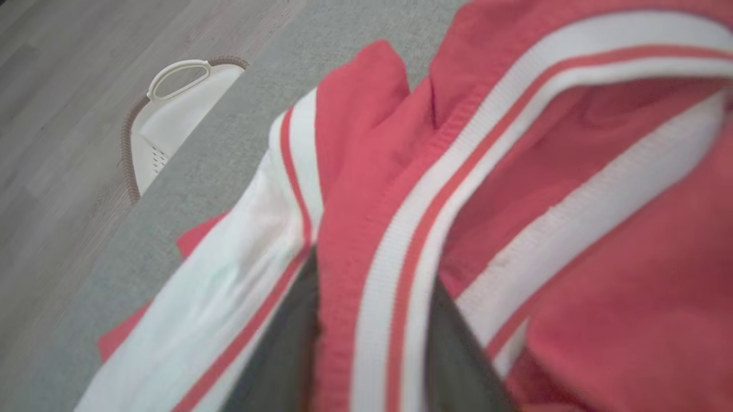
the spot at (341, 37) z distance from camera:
16cm.
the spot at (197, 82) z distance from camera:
49cm.
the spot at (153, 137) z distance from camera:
49cm.
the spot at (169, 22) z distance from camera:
80cm.
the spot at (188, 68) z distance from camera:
48cm.
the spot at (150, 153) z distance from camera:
48cm.
